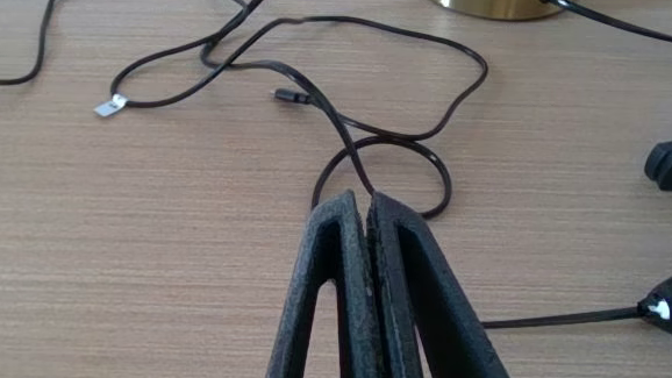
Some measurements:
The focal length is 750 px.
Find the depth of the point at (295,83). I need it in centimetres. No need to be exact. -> Approximately 48 centimetres
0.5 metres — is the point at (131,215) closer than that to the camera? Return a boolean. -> True
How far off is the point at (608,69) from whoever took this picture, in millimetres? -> Approximately 523 millimetres
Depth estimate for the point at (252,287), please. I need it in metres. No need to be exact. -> Approximately 0.37 metres
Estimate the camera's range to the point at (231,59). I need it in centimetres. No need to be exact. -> Approximately 50 centimetres
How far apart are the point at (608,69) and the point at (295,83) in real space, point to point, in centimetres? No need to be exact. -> Approximately 21 centimetres
